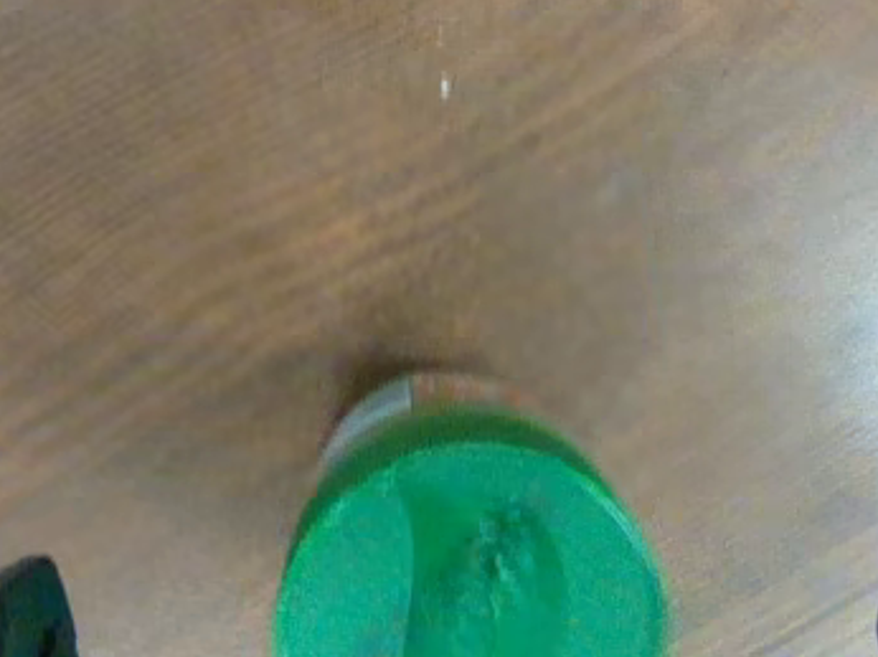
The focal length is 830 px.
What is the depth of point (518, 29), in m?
0.214
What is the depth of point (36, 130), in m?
0.206
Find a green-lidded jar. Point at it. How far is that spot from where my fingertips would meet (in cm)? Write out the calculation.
Where the fingertips would meet: at (475, 598), depth ≈ 9.5 cm
Green-lidded jar: at (470, 645), depth ≈ 13.2 cm
Forward = object depth - fingertip depth = 13.2 - 9.5 = 3.7 cm
Right of the fingertips ≈ -0.1 cm
Down from the fingertips ≈ 2.1 cm
Distance = √(forward² + right² + down²) = √(3.7² + (-0.1)² + 2.1²) = 4.3 cm
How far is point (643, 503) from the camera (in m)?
0.224
